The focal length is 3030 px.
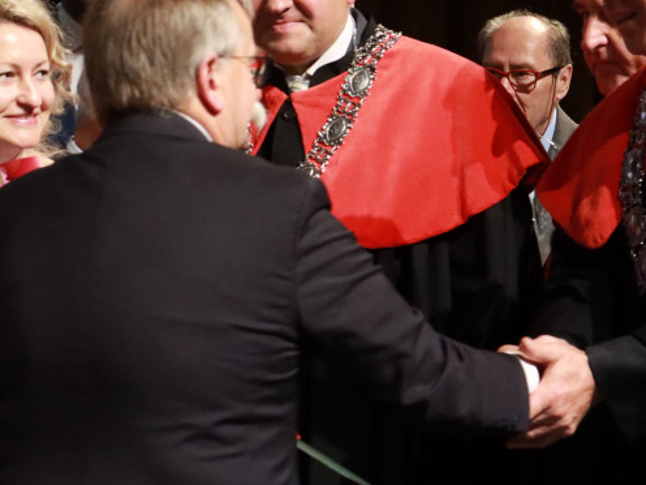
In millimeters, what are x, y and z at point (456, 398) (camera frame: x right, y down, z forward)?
(204, 237, 4619)

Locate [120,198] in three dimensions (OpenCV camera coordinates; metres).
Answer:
(-0.27, -0.06, 4.05)

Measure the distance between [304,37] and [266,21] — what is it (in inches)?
3.6

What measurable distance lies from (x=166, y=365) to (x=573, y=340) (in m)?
1.87

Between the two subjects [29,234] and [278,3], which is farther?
[278,3]

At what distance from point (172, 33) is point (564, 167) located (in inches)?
81.2

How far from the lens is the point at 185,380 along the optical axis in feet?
13.0

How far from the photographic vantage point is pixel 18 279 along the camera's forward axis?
406 cm

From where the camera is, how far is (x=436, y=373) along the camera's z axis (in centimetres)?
455

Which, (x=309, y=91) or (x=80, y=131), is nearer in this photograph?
(x=80, y=131)

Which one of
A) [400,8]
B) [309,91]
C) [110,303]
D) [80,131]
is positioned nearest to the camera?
[110,303]

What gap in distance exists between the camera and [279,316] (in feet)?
13.4

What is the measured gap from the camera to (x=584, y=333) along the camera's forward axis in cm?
571

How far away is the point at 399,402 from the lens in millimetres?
4481

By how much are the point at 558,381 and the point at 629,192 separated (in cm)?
57

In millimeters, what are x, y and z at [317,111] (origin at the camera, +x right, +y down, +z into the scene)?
(-13, -290, 6721)

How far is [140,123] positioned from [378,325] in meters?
0.46

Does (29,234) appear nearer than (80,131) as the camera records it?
Yes

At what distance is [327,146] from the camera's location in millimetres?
6649

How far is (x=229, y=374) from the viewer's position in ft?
13.1

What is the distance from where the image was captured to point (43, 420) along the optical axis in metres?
4.02

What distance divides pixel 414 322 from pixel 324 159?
2.15 m

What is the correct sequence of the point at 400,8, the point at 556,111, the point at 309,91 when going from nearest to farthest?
the point at 309,91
the point at 556,111
the point at 400,8
